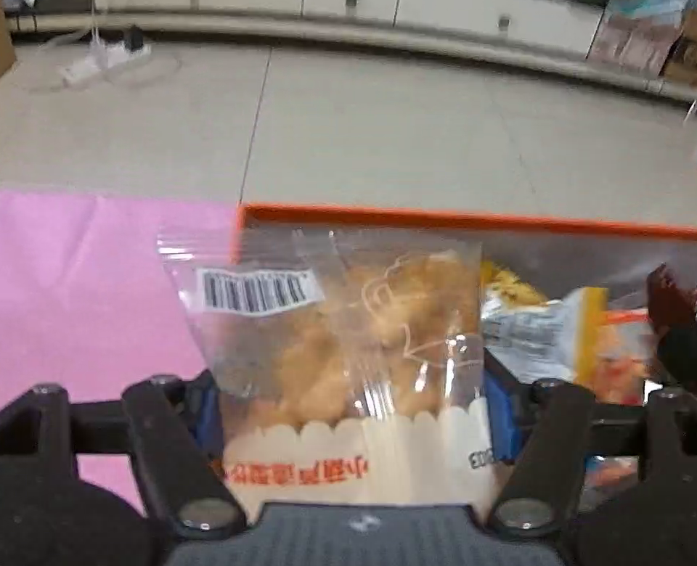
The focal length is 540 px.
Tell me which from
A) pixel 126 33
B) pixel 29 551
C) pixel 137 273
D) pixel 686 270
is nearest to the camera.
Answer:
pixel 29 551

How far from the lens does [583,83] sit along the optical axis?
4.734ft

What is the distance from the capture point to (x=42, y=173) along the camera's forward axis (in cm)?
94.8

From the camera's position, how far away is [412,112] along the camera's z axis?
3.998ft

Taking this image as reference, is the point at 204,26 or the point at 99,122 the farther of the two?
the point at 204,26

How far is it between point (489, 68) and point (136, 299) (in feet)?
4.459

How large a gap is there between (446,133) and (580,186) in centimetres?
32.8

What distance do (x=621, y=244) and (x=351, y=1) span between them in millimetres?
1188

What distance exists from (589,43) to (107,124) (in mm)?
1256

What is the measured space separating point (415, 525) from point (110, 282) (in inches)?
11.77

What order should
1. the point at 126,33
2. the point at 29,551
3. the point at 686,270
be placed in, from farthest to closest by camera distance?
the point at 126,33
the point at 686,270
the point at 29,551

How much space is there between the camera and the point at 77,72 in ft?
3.729

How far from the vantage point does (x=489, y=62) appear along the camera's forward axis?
1417 mm

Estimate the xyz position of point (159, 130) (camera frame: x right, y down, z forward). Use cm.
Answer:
(-40.5, -31.6, 107.1)

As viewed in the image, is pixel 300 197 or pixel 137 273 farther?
pixel 300 197

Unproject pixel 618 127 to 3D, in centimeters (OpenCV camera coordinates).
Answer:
(74.5, -41.7, 131.8)

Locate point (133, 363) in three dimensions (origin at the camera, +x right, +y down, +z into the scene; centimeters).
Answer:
(-11.9, 4.7, 28.3)

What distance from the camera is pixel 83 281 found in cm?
31.3

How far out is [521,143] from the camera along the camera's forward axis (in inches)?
47.13

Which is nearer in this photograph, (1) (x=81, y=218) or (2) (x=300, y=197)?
(1) (x=81, y=218)

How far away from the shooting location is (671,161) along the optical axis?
125.6cm

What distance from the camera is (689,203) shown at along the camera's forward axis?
114.6 cm

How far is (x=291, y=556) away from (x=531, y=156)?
1231mm
